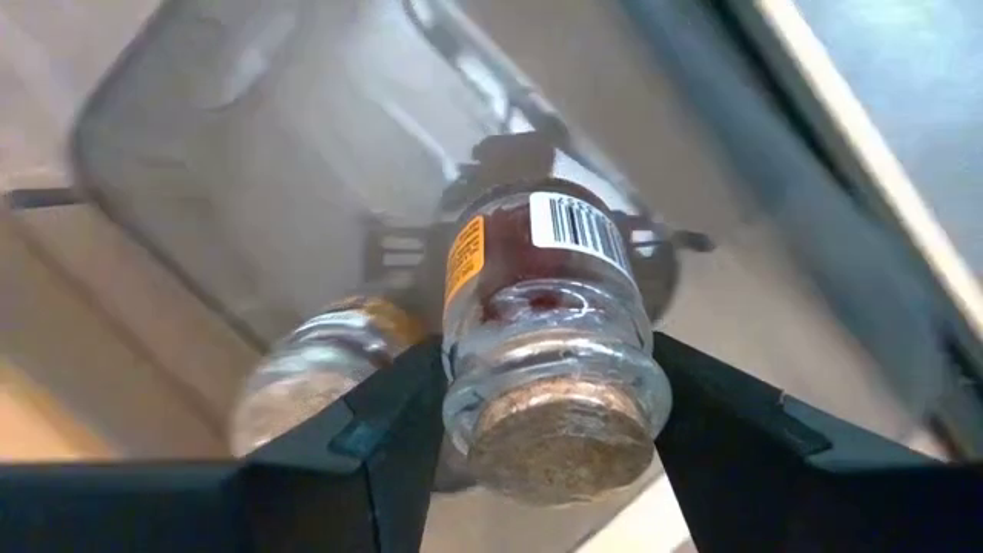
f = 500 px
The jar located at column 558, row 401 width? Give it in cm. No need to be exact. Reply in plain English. The true width of the jar located at column 558, row 401 is 4 cm.
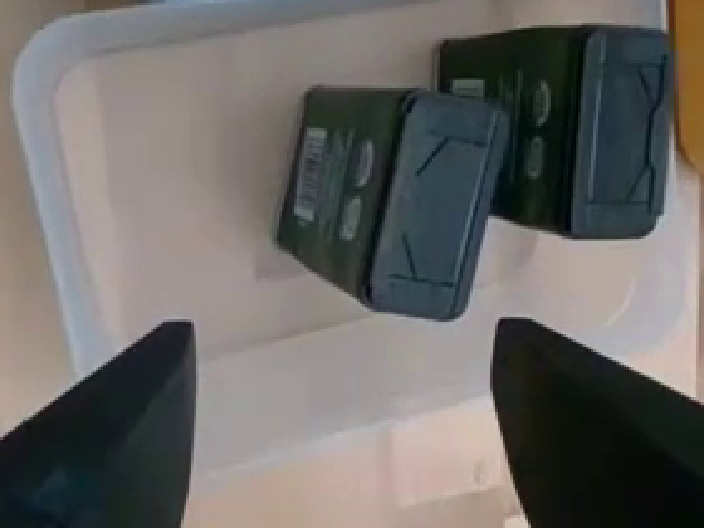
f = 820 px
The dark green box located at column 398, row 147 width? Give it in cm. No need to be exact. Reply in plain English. The true width of the dark green box located at column 398, row 147 is 6 cm.
